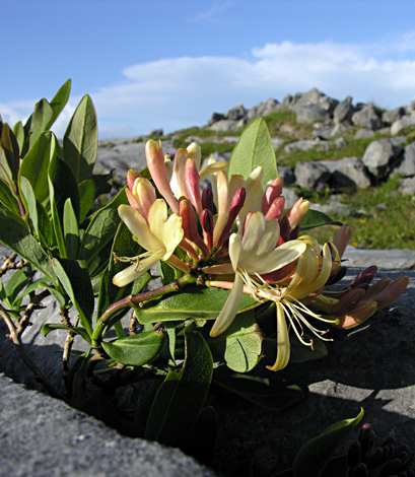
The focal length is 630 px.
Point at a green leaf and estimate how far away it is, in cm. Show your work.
Position in the image: (189, 304)
Edges: (135, 312), (252, 297)
Apparent size = √((252 − 135)² + (312 − 297)²) = 118 px
Physical size ≈ 3.6 cm
Distance from the camera = focal length × physical size ÷ apparent size = 630 × 3.6 ÷ 118 = 19.2 cm
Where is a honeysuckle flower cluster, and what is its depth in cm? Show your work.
Position in the image: (244, 246)
Edges: (128, 181), (371, 315)
Apparent size = √((371 − 128)² + (315 − 181)²) = 277 px
Physical size ≈ 8.5 cm
Distance from the camera = focal length × physical size ÷ apparent size = 630 × 8.5 ÷ 277 = 19.3 cm
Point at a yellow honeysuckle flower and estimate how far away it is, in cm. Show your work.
Position in the image: (254, 262)
Edges: (212, 335), (277, 221)
Apparent size = √((277 − 212)² + (335 − 221)²) = 131 px
Physical size ≈ 3.7 cm
Distance from the camera = focal length × physical size ÷ apparent size = 630 × 3.7 ÷ 131 = 17.8 cm
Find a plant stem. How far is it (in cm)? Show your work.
Position in the image: (134, 301)
Edges: (91, 336), (189, 274)
Apparent size = √((189 − 91)² + (336 − 274)²) = 116 px
Physical size ≈ 3.6 cm
Distance from the camera = focal length × physical size ÷ apparent size = 630 × 3.6 ÷ 116 = 19.6 cm
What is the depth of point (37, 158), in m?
0.232
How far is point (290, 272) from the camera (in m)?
0.185
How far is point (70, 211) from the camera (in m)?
0.216
